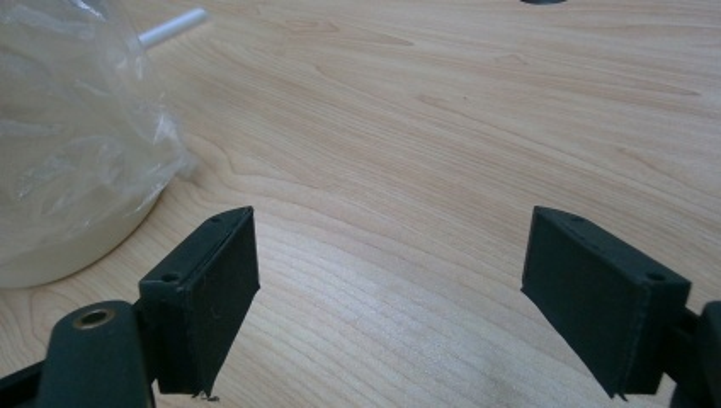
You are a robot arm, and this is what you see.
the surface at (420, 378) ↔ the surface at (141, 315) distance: 112 millimeters
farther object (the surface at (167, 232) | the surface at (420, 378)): the surface at (167, 232)
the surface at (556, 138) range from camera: 200 millimeters
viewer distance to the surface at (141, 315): 65 millimeters
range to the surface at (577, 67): 230 millimeters
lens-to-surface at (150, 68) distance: 216 millimeters
